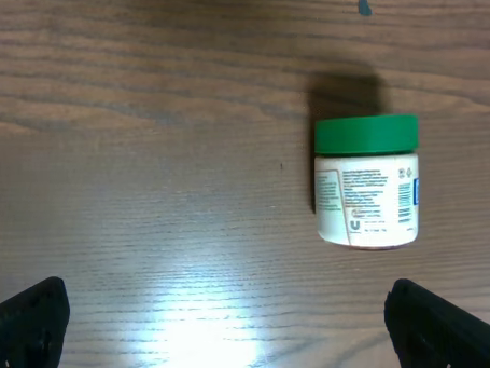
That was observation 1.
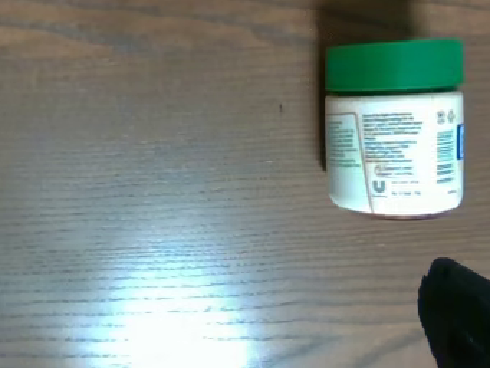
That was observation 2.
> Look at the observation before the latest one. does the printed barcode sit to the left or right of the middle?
right
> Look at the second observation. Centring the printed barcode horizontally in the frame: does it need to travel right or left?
left
